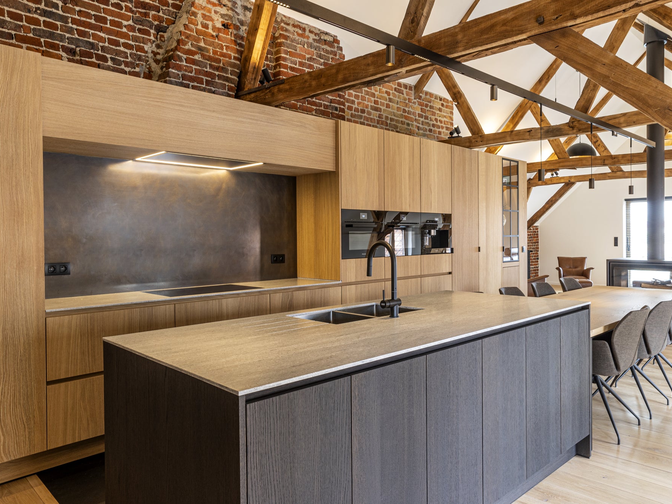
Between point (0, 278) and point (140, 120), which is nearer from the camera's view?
point (0, 278)

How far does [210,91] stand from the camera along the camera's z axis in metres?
4.27

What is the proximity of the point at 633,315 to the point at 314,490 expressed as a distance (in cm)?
270

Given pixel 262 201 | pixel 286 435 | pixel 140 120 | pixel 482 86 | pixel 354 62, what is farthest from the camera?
pixel 482 86

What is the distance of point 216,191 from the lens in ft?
13.9

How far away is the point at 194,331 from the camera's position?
7.03 feet

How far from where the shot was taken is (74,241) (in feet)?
11.2

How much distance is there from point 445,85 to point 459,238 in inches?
87.1

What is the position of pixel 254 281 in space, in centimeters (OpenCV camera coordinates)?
(-75, 27, 453)

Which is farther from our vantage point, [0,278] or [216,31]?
[216,31]

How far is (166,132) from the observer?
3.31 metres

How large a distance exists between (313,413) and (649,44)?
804 cm

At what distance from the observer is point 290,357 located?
167 centimetres

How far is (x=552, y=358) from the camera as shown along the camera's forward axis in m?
2.61

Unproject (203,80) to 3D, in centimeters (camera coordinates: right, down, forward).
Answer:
(-113, -146, 420)

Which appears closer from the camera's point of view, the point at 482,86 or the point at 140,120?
the point at 140,120

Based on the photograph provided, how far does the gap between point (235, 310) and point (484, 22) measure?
2539 millimetres

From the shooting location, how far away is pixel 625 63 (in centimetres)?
316

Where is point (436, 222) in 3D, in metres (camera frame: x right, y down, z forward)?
(1.14, -0.34, 5.43)

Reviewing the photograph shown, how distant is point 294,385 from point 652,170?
7.52 m

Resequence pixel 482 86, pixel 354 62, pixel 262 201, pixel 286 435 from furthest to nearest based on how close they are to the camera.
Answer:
pixel 482 86 > pixel 262 201 > pixel 354 62 > pixel 286 435

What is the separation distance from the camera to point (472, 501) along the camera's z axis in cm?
207

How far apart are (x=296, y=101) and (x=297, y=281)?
179 centimetres
